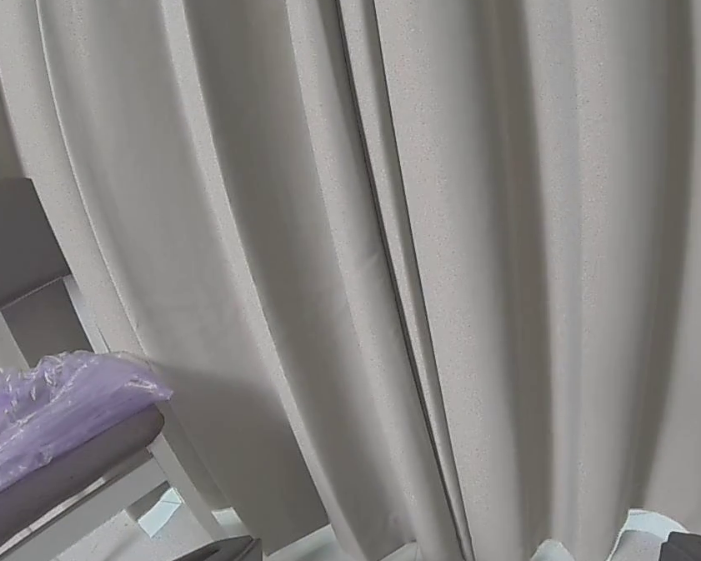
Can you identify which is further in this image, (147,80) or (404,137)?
(147,80)

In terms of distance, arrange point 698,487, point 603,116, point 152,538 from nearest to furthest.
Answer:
1. point 603,116
2. point 698,487
3. point 152,538

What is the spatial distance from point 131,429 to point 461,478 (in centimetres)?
44.0

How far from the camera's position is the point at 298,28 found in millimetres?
359

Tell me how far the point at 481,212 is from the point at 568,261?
131 mm

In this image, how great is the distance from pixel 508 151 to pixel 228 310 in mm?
433

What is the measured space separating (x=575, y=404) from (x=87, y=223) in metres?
0.772

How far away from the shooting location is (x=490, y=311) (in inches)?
16.55

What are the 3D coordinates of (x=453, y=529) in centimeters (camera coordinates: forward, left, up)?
(57.2, -14.2, -37.6)

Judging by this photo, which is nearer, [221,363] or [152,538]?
[221,363]

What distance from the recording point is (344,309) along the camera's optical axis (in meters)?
0.535

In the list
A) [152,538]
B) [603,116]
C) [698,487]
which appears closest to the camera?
[603,116]

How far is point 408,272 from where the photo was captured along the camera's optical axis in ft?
1.430

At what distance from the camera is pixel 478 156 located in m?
0.369

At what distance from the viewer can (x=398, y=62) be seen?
358 mm

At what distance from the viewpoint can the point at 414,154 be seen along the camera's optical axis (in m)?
0.386

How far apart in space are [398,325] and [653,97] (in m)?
0.342

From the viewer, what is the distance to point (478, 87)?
1.165ft

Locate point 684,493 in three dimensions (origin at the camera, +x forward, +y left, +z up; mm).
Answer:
(499, -524, -340)

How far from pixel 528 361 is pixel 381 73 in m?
0.354

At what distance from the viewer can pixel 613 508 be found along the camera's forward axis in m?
0.499

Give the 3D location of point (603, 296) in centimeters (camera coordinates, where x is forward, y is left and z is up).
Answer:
(39.3, -25.8, -1.2)

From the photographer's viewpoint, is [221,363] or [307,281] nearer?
[307,281]
